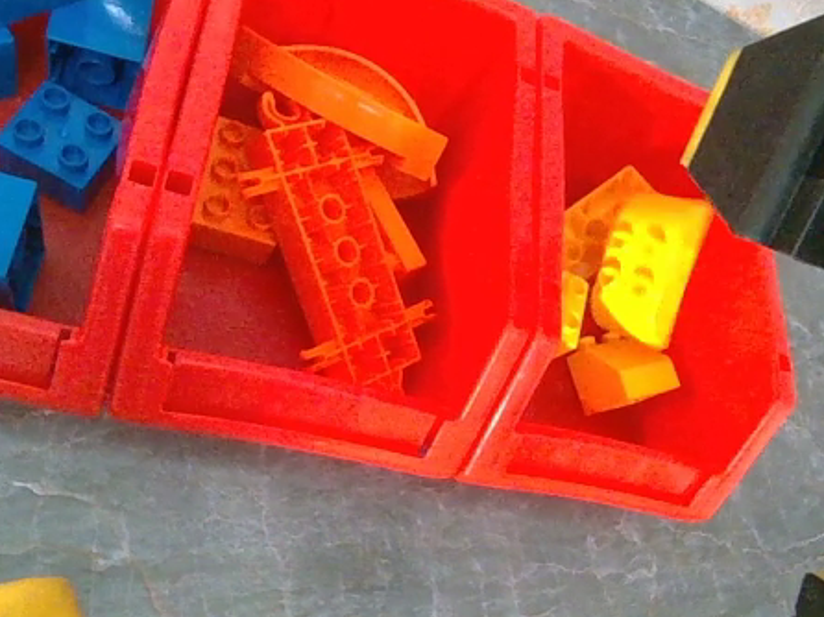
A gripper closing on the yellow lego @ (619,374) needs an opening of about 39 mm.
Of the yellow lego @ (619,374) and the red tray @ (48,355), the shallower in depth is the red tray.
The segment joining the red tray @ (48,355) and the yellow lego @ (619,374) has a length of 214 mm.
